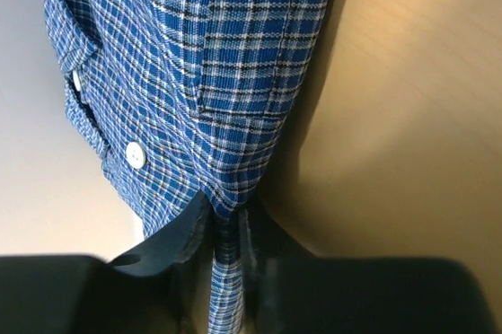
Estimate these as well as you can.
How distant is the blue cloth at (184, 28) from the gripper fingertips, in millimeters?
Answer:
approximately 78 mm
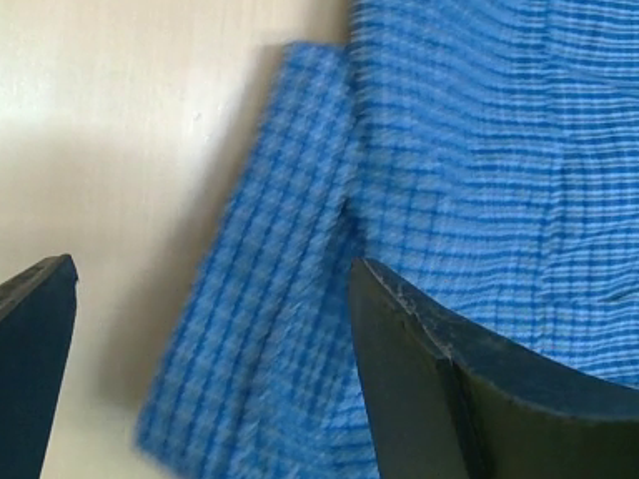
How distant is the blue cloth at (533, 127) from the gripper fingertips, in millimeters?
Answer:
approximately 191 mm
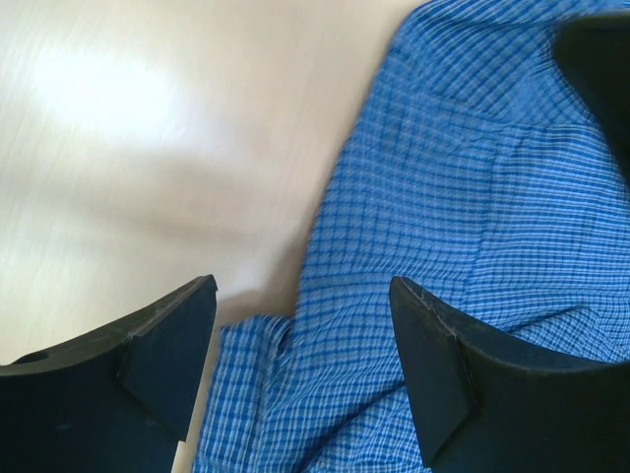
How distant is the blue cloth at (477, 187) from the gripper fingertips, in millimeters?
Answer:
approximately 175 mm
